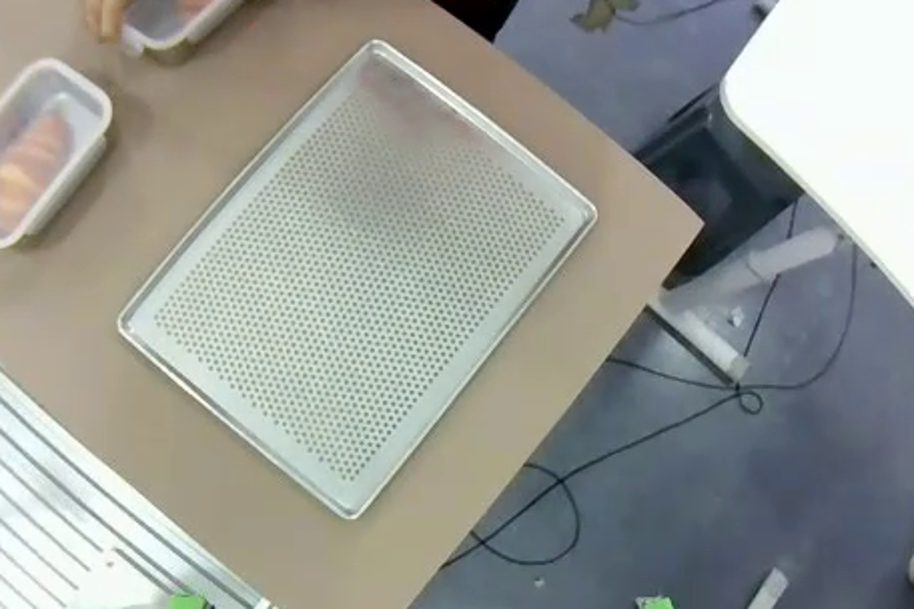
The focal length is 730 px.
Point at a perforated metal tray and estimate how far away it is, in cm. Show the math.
Pixel: (363, 269)
Opposite edges: (231, 427), (484, 116)
Apparent size = √((484 - 231)² + (427 - 116)²) = 401 px
Real size ≈ 40.9 cm
Depth = focal length × real size / apparent size = 730 × 40.9 / 401 = 74.5 cm
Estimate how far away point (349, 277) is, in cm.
70.4
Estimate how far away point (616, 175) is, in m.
0.736
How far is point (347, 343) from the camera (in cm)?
70.1
